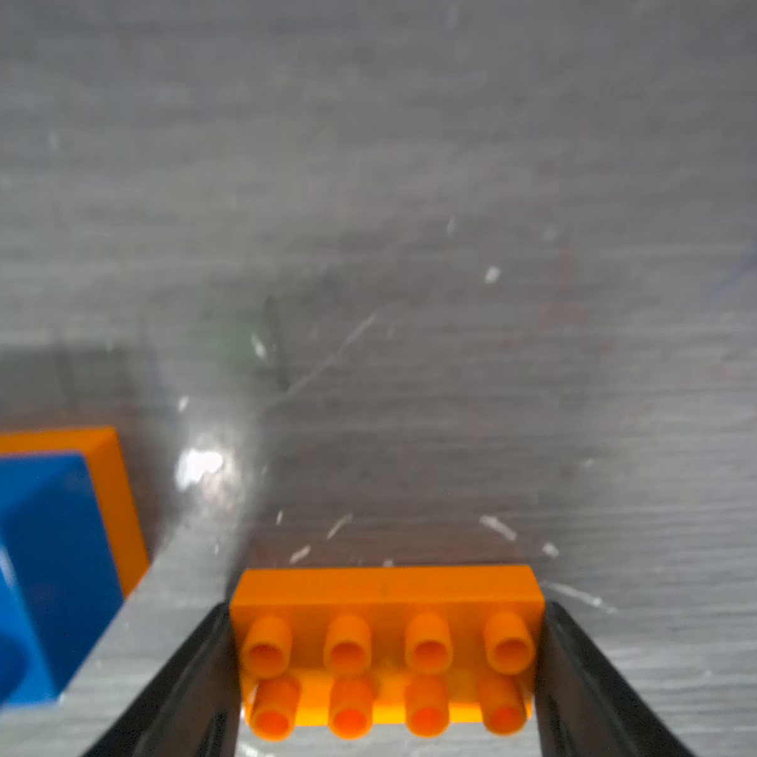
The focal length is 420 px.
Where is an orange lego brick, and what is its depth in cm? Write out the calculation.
Pixel: (364, 648)
Edges: (238, 655), (536, 650)
Span in pixels = √((536 - 238)² + (655 - 650)²) = 298 px
True span ≈ 5.7 cm
Distance from the camera = focal length · true span / span in pixels = 420 · 5.7 / 298 = 8.0 cm
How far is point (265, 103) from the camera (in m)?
0.066
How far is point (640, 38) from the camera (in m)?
0.065
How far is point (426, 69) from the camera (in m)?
0.065
